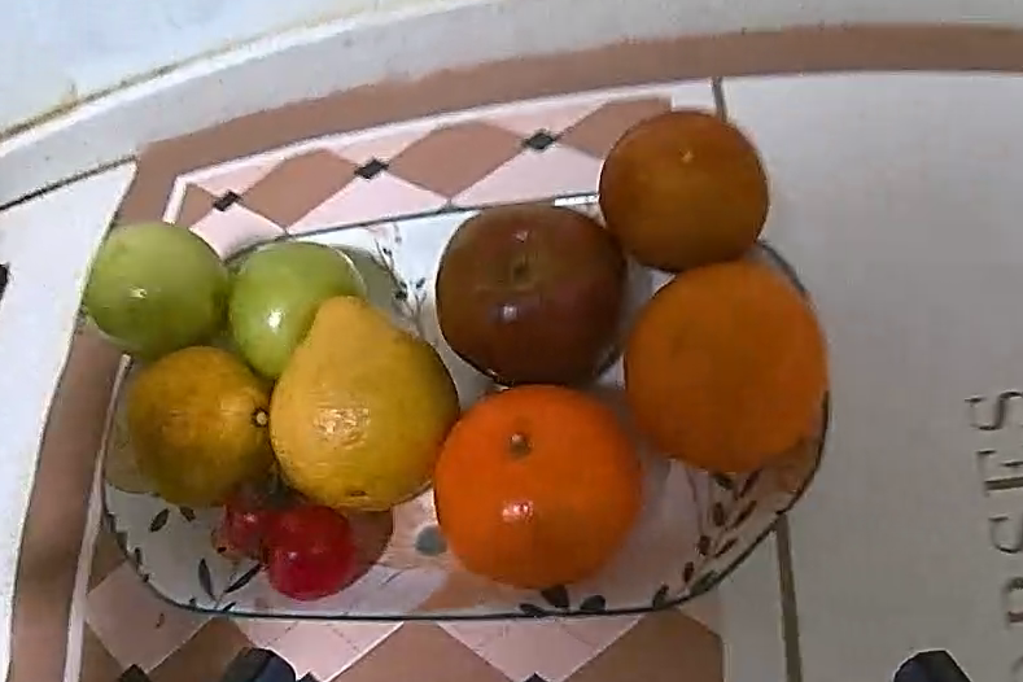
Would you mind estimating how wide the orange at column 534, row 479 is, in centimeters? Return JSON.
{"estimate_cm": 5.9}
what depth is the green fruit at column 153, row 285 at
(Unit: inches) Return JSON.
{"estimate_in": 10.3}
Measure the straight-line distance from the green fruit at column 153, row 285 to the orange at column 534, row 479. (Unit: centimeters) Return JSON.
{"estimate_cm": 16.5}
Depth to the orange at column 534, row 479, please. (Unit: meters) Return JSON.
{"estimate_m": 0.222}
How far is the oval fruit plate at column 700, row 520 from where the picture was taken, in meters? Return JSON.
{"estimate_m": 0.254}
